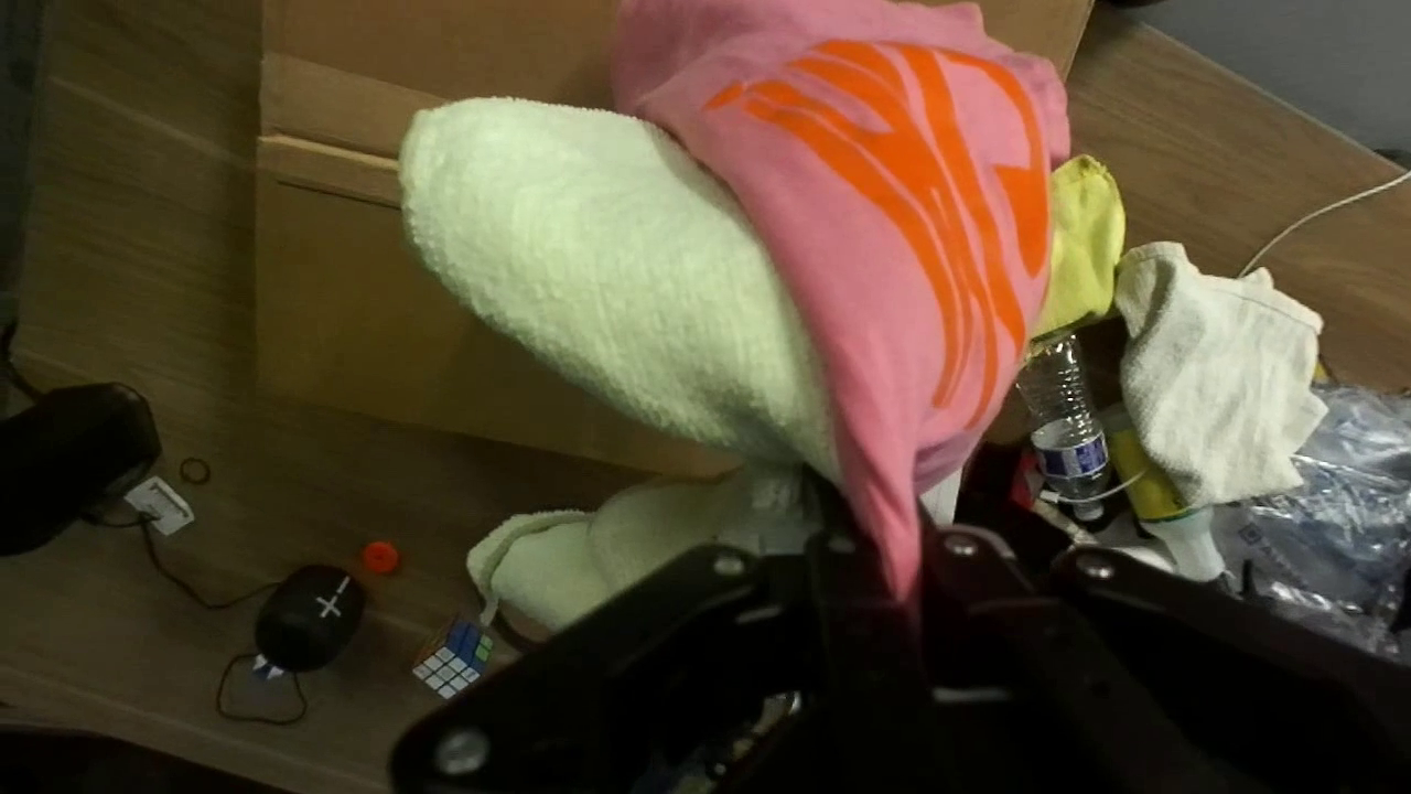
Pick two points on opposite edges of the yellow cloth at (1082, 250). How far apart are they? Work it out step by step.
Physical size ≈ 15.2 cm
Endpoints: (1075, 324), (1093, 157)
Size in the image = √((1093 - 1075)² + (324 - 157)²) = 168 px
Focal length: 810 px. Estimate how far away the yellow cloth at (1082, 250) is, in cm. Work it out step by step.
Depth = focal length × physical size / size in the image = 810 × 15.2 / 168 = 73.3 cm
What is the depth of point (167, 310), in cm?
79.8
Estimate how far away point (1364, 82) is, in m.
0.88
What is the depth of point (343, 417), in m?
0.85
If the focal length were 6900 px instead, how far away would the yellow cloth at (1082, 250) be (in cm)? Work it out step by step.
Depth = focal length × physical size / size in the image = 6900 × 15.2 / 168 = 624.3 cm
